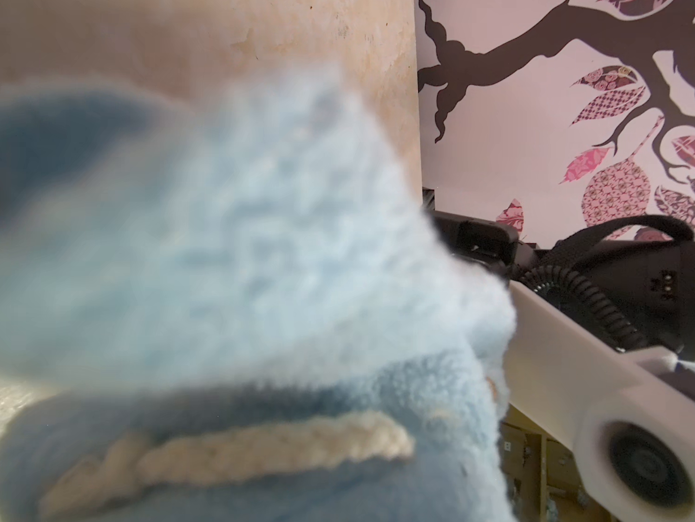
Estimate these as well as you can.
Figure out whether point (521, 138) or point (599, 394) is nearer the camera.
point (599, 394)
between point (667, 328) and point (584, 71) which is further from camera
point (584, 71)
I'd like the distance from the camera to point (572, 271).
approximately 0.167 metres
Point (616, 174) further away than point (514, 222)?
no
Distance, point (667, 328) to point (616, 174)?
approximately 0.540 metres
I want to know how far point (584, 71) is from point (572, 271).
approximately 0.528 metres
